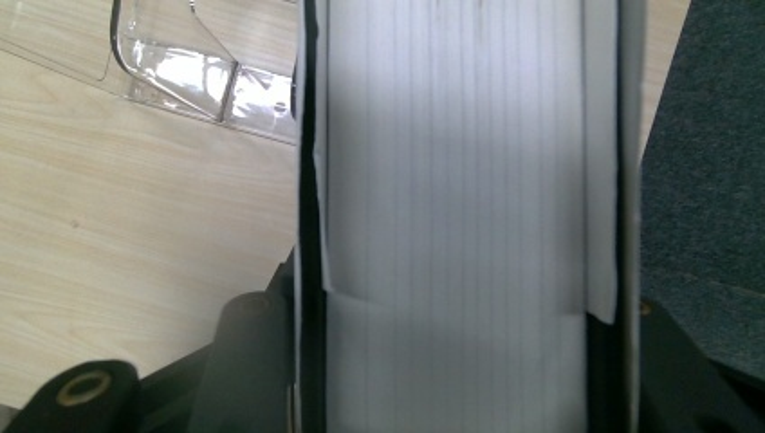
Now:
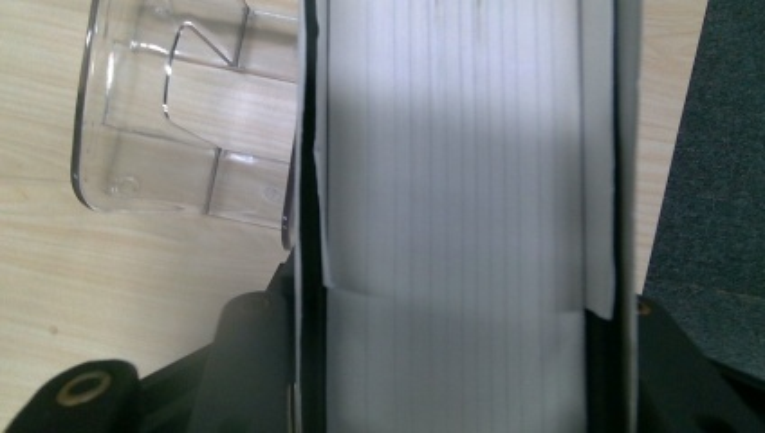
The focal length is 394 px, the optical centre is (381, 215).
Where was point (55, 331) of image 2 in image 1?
[76, 225]
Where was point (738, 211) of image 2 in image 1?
[738, 205]
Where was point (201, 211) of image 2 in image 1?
[215, 120]
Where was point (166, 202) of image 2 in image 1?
[184, 112]
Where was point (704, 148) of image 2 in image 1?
[709, 140]
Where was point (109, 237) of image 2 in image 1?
[129, 141]
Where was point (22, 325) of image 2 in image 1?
[47, 218]
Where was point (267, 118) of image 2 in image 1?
[282, 38]
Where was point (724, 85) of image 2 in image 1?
[735, 78]
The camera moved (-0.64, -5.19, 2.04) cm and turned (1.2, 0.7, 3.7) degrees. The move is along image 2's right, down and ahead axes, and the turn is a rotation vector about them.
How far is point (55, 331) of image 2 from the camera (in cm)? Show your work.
Match in image 1: (76, 225)
Lens distortion: small
With the camera's turn undone = (76, 225) rotated by (-1.2, -0.7, -3.7) degrees = (69, 253)
Shift in y = 253 - 331 = -78 px
Pixels from centre = 253 - 215 = 38 px
Depth = (focal length × move down - pixels from centre × move ahead) / shift = (394 × (-5.19) - 38 × 2.04) / (-78) = (-2044.86 - 77.52) / (-78) = -2122.38 / (-78) = 27.2 cm
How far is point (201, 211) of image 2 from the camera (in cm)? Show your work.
Match in image 1: (215, 120)
Lens distortion: small
With the camera's turn undone = (215, 120) rotated by (-1.2, -0.7, -3.7) degrees = (205, 139)
Shift in y = 139 - 211 = -72 px
Pixels from centre = 139 - 215 = -76 px
Depth = (focal length × move down - pixels from centre × move ahead) / shift = (394 × (-5.19) - (-76) × 2.04) / (-72) = (-2044.86 - (-155.04)) / (-72) = -1889.82 / (-72) = 26.2 cm
